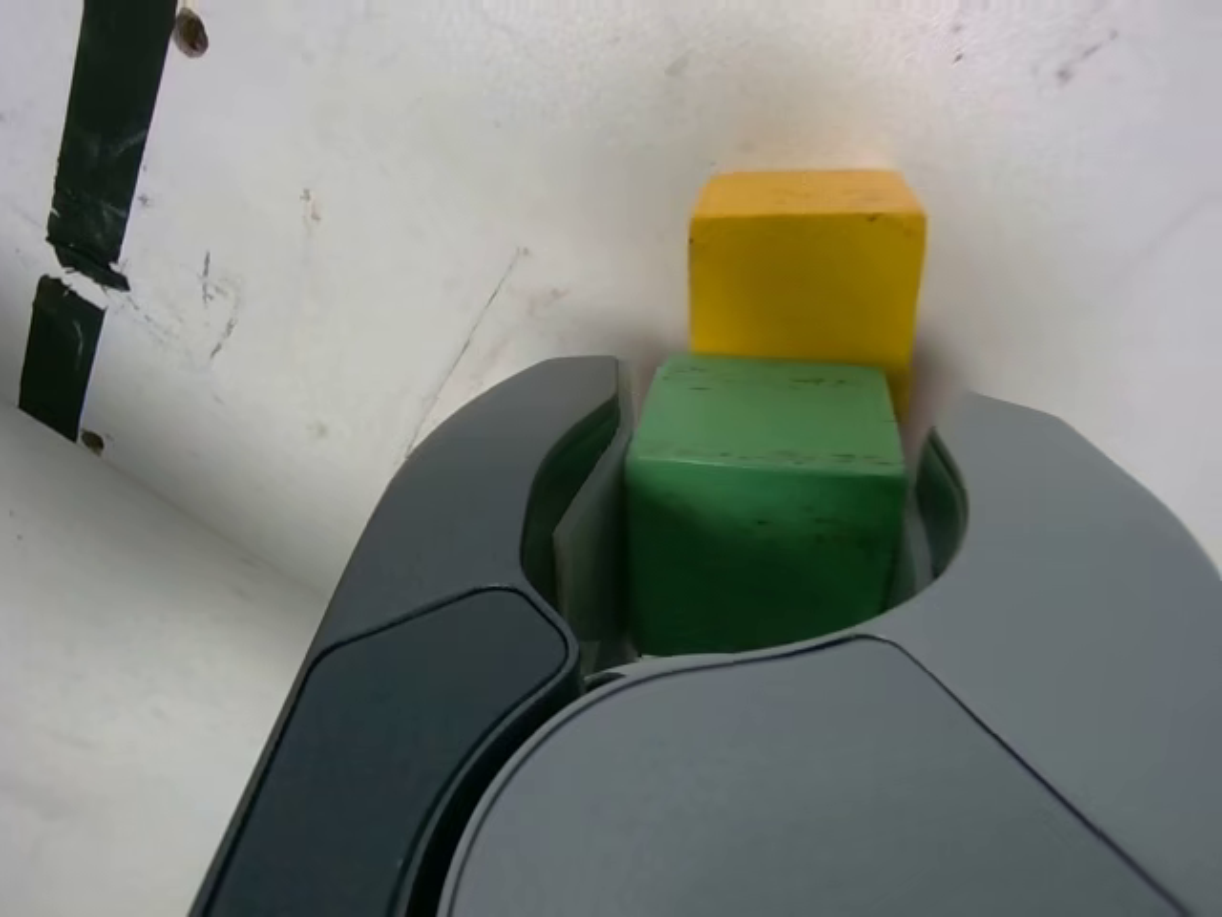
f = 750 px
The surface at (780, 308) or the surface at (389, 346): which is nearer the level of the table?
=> The surface at (389, 346).
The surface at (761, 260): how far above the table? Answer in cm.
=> Roughly 4.0 centimeters.
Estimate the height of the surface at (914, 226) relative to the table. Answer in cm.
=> Roughly 3.9 centimeters.
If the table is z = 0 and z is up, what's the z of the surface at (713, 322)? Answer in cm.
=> Roughly 4.1 centimeters.
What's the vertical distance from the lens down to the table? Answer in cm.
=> Roughly 16.9 centimeters.
